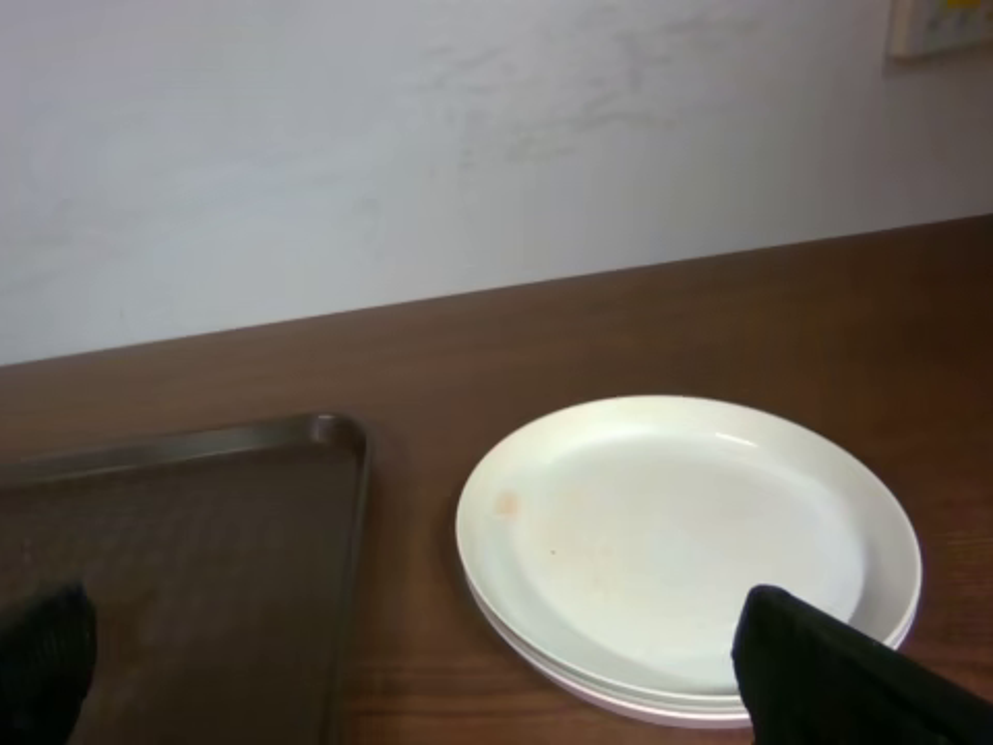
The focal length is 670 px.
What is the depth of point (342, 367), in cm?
54.3
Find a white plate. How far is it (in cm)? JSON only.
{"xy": [654, 503], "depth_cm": 33.0}
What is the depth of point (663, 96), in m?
0.534
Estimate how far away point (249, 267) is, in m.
0.627
